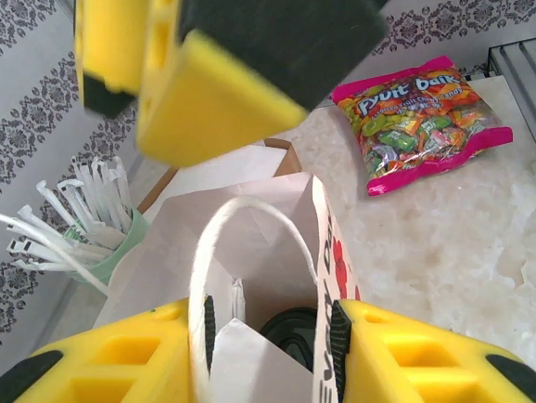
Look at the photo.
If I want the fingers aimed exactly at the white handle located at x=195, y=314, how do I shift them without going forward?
Lining the jaws up with the white handle located at x=195, y=314 requires a translation of 1.7 cm left and 1.2 cm up.
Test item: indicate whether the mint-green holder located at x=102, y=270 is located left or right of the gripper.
To bring the tool in line with the mint-green holder, nudge it left.
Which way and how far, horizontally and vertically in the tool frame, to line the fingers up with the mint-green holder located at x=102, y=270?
The in-plane displacement from the gripper axis to the mint-green holder located at x=102, y=270 amounts to 18.6 cm left and 18.8 cm down.
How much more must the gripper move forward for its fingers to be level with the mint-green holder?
The forward offset of the mint-green holder from the gripper's fingertips along the gripper's pointing direction is 24.4 cm.
